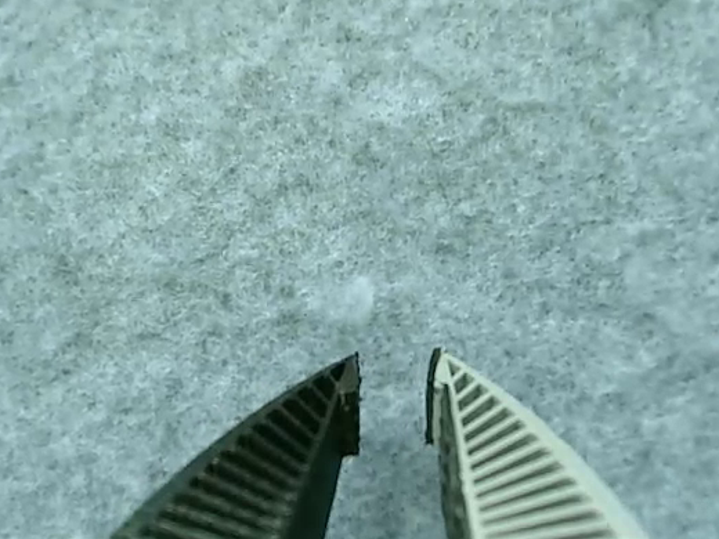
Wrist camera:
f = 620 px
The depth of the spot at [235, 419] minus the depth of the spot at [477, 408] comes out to 3.6 cm.
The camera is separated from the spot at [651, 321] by 13.0 cm.
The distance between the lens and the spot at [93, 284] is 15.1 cm.
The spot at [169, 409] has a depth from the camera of 14.4 cm.
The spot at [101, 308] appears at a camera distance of 15.0 cm.
